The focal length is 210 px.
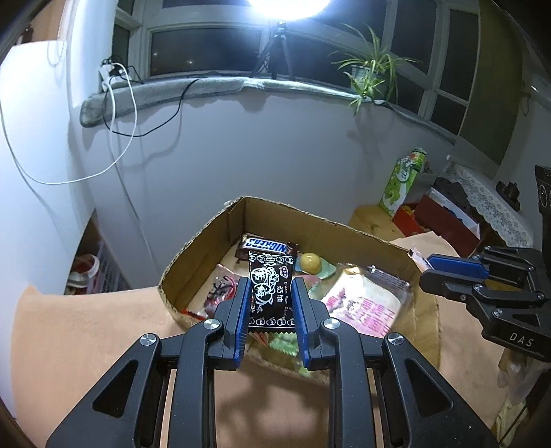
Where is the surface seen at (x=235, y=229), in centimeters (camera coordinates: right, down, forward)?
(-4.7, 0.1, 27.1)

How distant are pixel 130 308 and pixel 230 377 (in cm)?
13.3

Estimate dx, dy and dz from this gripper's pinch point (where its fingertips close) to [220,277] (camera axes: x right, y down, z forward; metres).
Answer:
(-0.049, 0.012, 0.064)

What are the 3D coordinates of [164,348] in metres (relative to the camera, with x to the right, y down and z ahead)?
(-0.042, 0.047, 0.066)

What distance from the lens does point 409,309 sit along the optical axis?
0.21 meters

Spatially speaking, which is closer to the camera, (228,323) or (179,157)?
(228,323)

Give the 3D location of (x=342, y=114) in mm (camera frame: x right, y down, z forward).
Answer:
(212, -342, 542)

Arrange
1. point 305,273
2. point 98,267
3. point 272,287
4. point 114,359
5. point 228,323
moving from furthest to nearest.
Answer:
point 98,267, point 305,273, point 114,359, point 272,287, point 228,323

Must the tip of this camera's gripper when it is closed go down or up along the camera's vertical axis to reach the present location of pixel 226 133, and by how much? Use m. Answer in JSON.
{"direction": "up", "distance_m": 0.278}

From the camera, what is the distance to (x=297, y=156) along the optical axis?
0.60 meters

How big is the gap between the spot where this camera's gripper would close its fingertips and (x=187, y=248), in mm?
98

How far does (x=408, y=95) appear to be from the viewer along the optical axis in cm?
129.1

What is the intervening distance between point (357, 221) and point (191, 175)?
663mm

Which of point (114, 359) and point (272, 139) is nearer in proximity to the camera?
point (114, 359)

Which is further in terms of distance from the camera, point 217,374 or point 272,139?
point 272,139

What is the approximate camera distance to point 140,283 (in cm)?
74.8

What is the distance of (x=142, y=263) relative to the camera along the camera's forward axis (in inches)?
27.06

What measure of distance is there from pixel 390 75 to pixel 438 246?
0.51 metres

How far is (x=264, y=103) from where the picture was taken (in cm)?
46.8

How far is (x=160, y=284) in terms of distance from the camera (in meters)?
0.15

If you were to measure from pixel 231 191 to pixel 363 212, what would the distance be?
558 mm

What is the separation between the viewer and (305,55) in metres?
0.97

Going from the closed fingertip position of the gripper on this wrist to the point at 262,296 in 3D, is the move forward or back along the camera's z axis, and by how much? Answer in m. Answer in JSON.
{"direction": "back", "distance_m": 0.018}

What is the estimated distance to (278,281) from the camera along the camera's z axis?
0.389 feet

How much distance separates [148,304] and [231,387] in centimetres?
12.6

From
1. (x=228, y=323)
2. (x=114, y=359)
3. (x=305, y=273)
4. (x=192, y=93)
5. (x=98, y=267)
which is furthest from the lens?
(x=98, y=267)

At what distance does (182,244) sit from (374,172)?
0.77 m
